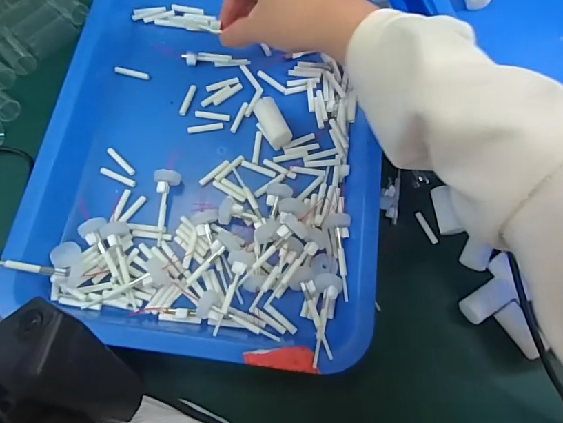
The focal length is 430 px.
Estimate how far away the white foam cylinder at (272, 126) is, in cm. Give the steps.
Opposite edges: (259, 99), (284, 147)
True size ≈ 4.7 cm
Size in the image = √((284 − 259)² + (147 − 99)²) = 54 px
Distance from the camera = focal length × true size / size in the image = 430 × 4.7 / 54 = 37.4 cm
